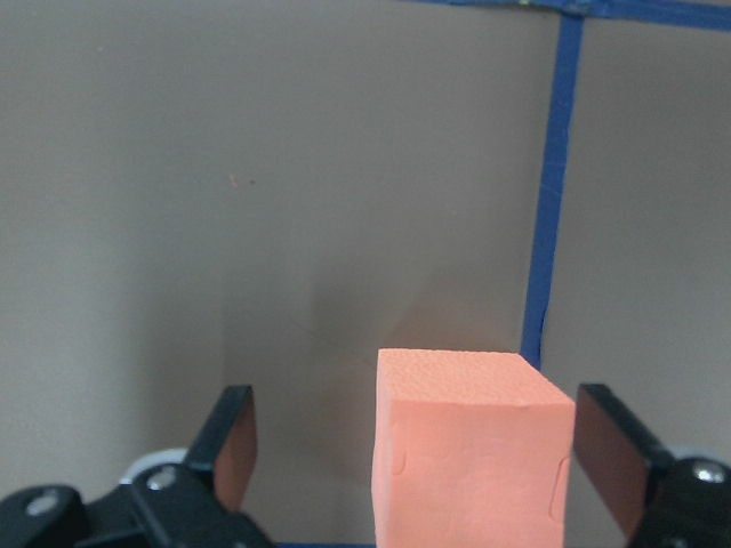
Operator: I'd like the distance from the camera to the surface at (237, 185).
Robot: 8.5 in
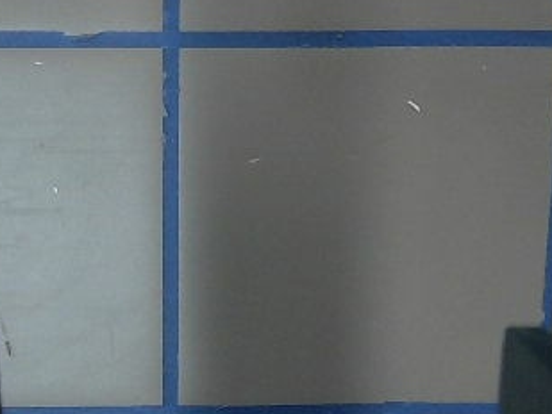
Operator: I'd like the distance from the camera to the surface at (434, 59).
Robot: 20.3 in
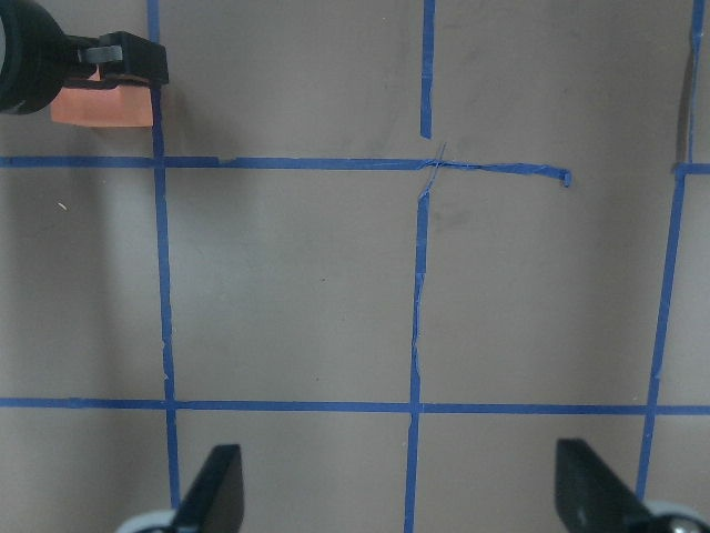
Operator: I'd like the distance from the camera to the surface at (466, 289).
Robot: 19.4 in
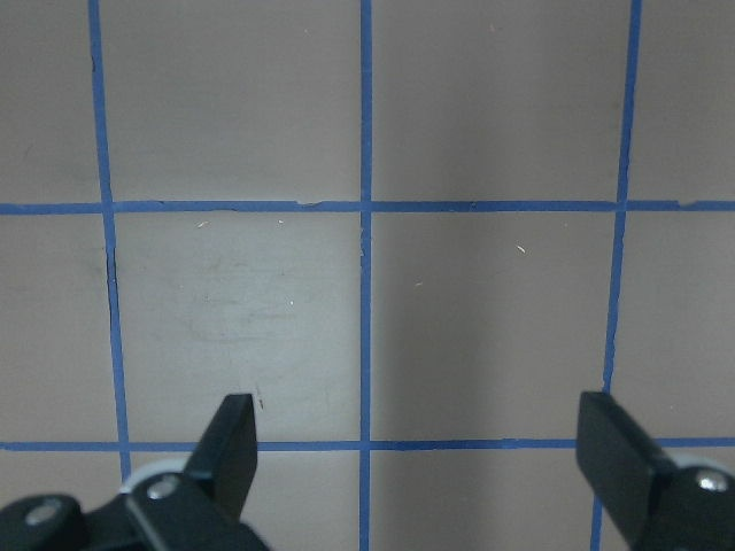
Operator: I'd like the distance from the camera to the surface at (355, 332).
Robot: 20.6 in
